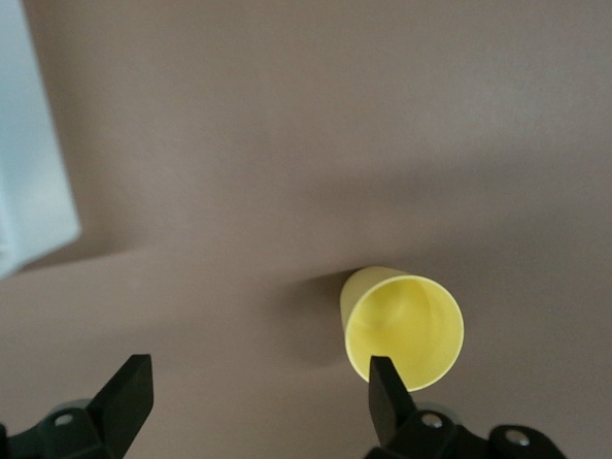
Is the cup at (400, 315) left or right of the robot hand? Right
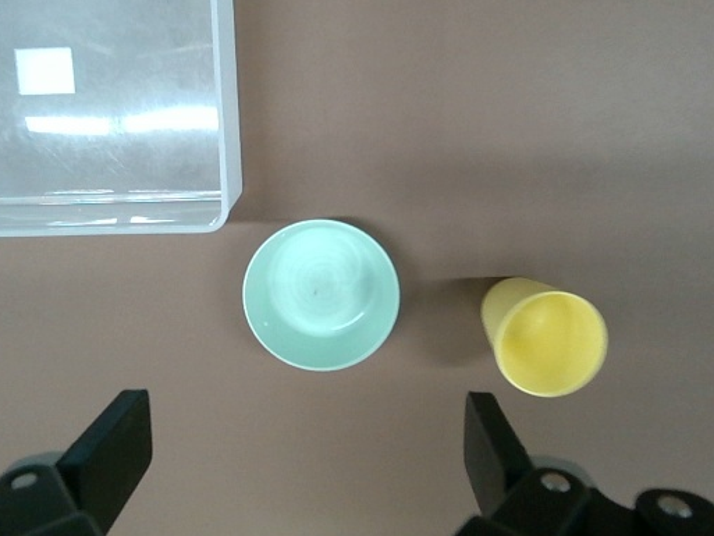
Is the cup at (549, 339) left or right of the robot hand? Right
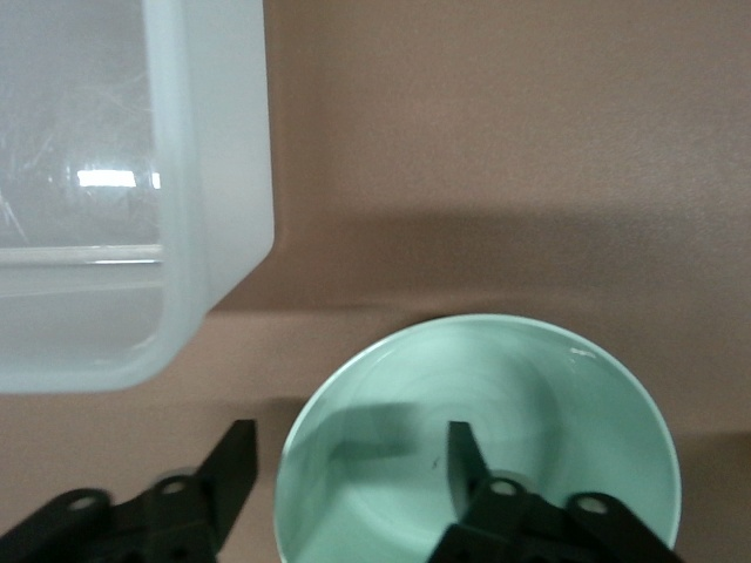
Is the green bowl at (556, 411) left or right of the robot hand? Right
